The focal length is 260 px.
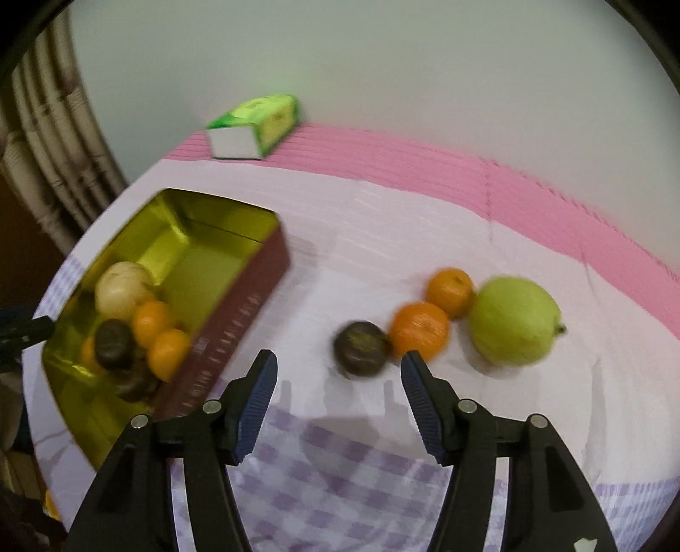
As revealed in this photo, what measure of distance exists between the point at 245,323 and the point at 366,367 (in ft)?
0.291

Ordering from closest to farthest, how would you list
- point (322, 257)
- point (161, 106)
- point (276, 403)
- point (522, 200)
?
1. point (276, 403)
2. point (322, 257)
3. point (522, 200)
4. point (161, 106)

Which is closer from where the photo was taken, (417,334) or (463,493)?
(463,493)

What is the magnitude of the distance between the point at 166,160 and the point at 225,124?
18.6 centimetres

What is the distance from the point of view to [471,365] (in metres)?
0.163

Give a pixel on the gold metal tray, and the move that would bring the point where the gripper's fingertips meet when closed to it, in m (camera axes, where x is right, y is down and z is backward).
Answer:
(213, 272), offset (-0.112, -0.050, -0.087)

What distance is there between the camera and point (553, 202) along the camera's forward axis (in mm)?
263

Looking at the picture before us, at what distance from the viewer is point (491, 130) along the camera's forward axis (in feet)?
0.889

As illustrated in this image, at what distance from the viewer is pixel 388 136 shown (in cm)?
34.4

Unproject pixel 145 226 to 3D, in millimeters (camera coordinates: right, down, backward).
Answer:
(-207, -66, -222)

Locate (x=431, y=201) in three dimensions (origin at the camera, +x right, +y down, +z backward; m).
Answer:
(0.100, -0.093, -0.259)

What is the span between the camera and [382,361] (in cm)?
15.3

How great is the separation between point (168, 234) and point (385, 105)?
339mm

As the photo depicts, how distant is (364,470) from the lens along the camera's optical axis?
0.130 m

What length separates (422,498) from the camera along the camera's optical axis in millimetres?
116

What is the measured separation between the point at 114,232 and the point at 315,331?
13.06 inches

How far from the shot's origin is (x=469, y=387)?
0.507ft

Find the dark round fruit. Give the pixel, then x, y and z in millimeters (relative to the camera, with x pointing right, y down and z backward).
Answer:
(361, 348), at (15, 37, -153)

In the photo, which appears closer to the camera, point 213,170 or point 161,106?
point 213,170
